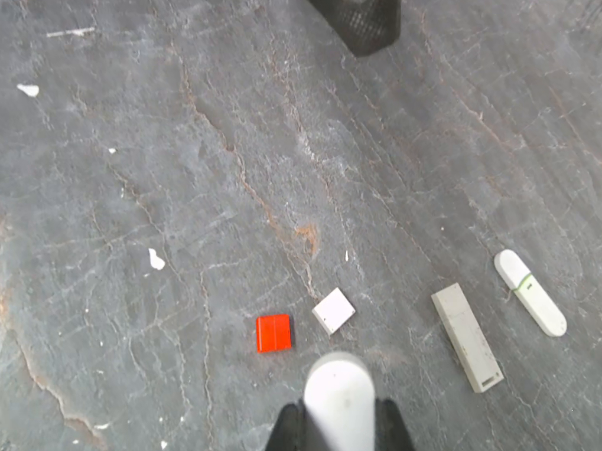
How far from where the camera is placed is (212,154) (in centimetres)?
24.2

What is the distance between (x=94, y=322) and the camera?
201 mm

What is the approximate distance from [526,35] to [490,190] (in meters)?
0.181

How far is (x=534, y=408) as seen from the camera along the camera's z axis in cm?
23.1

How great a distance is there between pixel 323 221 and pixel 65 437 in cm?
15.3

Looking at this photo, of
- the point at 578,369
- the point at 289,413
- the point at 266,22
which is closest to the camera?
the point at 289,413

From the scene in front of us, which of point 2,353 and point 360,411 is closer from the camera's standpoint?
point 360,411

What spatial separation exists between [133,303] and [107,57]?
0.470 feet

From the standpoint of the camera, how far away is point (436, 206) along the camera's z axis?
10.39 inches

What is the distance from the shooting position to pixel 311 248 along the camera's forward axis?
0.773 feet

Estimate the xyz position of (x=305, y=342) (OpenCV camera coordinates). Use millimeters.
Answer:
(3, 57, 217)

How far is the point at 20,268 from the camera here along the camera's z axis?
0.664ft

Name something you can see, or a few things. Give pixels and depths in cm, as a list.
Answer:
- rounded white cap [339,395]: 9.4 cm

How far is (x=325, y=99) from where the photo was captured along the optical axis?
274mm

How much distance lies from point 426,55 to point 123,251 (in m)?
0.261

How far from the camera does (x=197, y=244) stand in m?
0.223

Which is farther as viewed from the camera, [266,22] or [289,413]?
[266,22]

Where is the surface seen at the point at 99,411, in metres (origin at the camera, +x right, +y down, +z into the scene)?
(-0.087, 0.075, 0.190)
